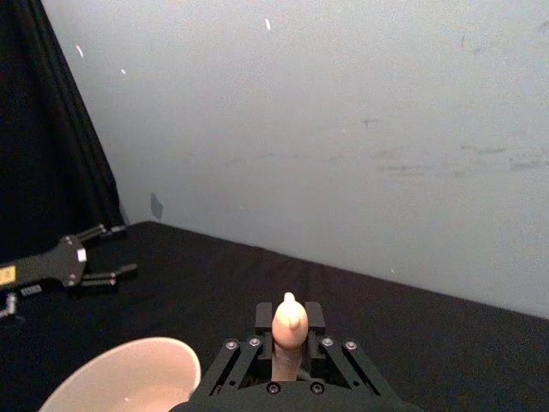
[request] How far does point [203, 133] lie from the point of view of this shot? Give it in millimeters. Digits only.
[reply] 628
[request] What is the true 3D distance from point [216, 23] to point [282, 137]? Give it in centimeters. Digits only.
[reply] 20.1
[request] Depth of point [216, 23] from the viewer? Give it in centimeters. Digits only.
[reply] 50.9
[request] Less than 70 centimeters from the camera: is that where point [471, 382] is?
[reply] Yes.
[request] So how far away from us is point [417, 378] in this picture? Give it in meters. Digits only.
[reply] 0.320
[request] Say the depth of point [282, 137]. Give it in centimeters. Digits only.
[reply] 50.8
